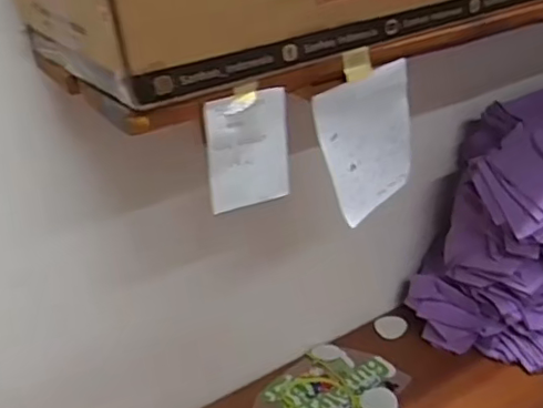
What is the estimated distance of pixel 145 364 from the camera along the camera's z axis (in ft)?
3.664

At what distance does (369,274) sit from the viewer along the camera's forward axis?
126.1cm

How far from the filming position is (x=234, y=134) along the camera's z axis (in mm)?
578

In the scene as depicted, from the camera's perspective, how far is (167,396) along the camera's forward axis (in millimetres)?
1142

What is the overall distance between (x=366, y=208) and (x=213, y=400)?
64.5cm

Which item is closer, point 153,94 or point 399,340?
point 153,94

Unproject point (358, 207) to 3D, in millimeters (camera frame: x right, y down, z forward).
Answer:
(93, 4, 679)

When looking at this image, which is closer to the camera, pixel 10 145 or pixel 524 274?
pixel 10 145

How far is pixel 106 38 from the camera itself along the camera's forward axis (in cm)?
51.7

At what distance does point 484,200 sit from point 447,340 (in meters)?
0.301

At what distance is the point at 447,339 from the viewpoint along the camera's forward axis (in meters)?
1.164

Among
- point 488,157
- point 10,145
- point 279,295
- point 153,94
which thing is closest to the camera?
point 153,94

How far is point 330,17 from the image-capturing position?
585 millimetres

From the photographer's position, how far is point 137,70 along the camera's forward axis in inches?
20.19

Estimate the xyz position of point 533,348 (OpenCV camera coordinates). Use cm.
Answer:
(46.0, 25.4, 109.1)

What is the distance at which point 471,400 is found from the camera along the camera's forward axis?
1035mm

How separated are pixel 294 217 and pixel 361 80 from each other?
571 mm

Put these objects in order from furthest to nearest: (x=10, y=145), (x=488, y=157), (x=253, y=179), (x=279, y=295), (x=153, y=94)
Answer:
(x=279, y=295) → (x=488, y=157) → (x=10, y=145) → (x=253, y=179) → (x=153, y=94)

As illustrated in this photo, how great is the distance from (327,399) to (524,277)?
0.394 meters

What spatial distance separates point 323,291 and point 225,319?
0.641 feet

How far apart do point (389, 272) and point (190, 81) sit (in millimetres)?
822

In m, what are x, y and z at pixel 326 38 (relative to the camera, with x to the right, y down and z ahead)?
(0.051, -0.151, 0.593)
